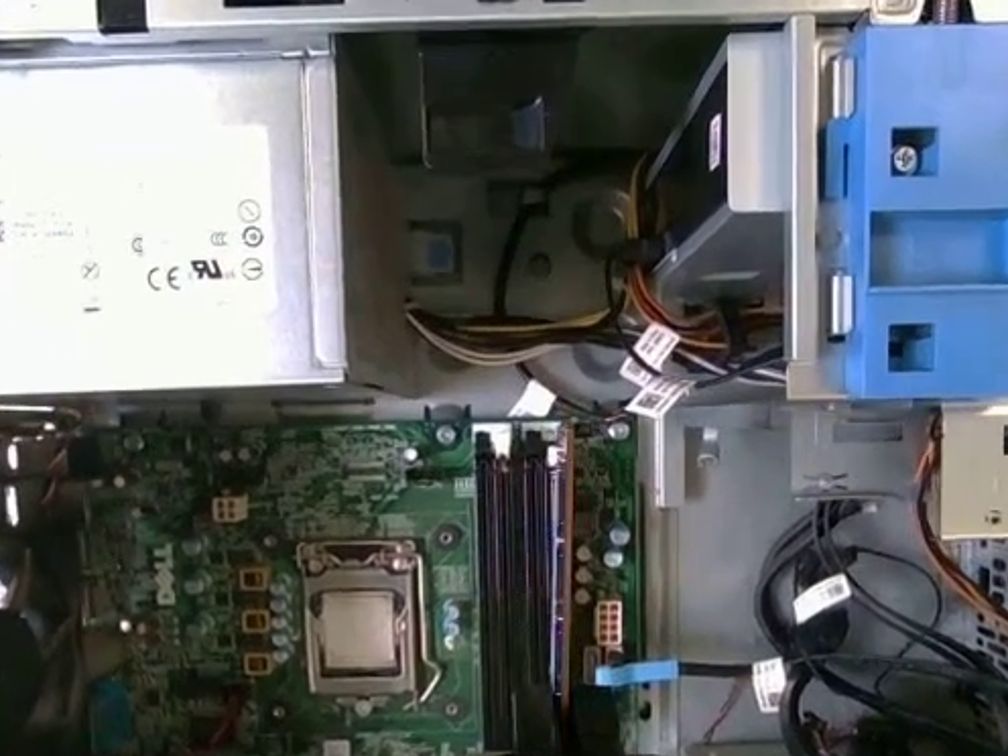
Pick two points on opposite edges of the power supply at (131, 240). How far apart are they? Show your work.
True size ≈ 7.9 cm
Edges: (129, 51), (133, 391)
Size in pixels = √((133 - 129)² + (391 - 51)²) = 340 px
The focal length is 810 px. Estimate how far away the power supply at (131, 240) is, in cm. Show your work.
Distance from the camera = focal length × true size / size in pixels = 810 × 7.9 / 340 = 18.8 cm
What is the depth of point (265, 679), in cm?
34.8
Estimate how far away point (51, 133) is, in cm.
18.9
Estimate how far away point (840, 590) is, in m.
0.313
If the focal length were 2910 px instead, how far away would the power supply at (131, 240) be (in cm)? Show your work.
Distance from the camera = focal length × true size / size in pixels = 2910 × 7.9 / 340 = 67.6 cm
